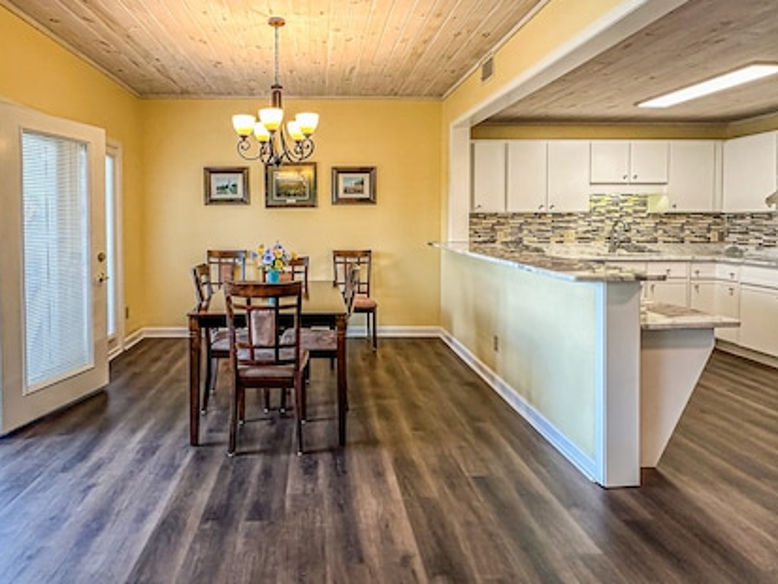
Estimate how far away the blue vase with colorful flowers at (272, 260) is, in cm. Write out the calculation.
Edge pixels: (274, 242), (274, 284)
Actual span ≈ 29.5 cm
Apparent span = 284 − 242 = 42 px
Focal length ≈ 520 px
Distance = focal length × actual span / apparent span = 520 × 29.5 / 42 = 365.2 cm
